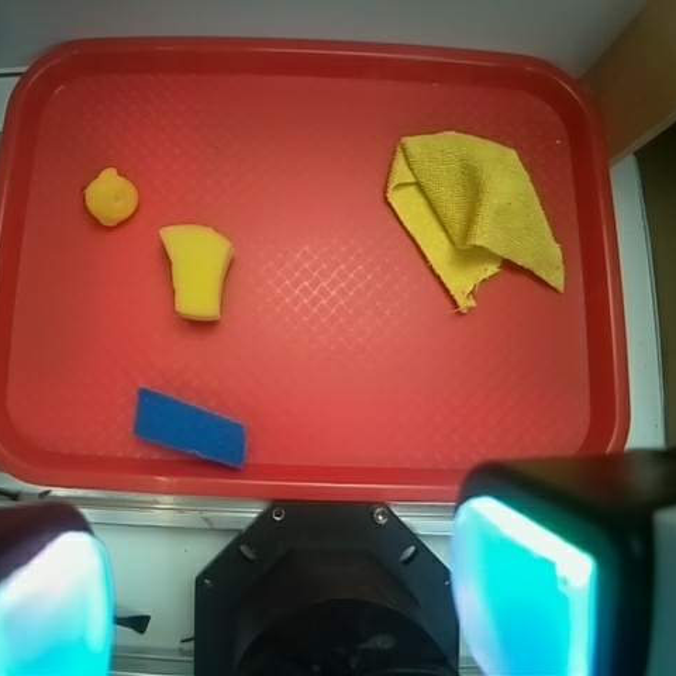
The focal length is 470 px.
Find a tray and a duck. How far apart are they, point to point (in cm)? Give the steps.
Tray: pixel (309, 464), depth ≈ 29.3 cm
Duck: pixel (113, 196), depth ≈ 29.8 cm
Difference in the image plane ≈ 21.3 cm
Depth difference = 29.8 - 29.3 = 0.5 cm
Total distance = sqrt(difference in the image plane^2 + depth difference^2) = sqrt(21.3^2 + 0.5^2) = 21.3 cm
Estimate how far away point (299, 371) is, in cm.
30.0
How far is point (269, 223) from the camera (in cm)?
30.9
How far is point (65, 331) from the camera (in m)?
0.300
